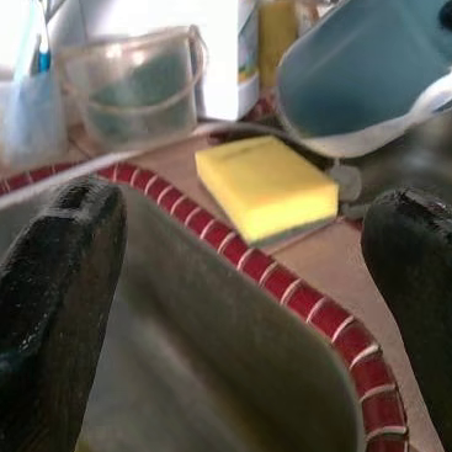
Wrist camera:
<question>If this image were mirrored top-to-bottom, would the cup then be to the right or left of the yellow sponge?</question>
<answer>right</answer>
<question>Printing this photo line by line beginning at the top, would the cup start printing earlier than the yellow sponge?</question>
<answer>yes</answer>
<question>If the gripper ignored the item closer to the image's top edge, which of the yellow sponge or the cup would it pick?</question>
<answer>the yellow sponge</answer>
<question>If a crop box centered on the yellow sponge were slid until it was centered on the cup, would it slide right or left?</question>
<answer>right</answer>
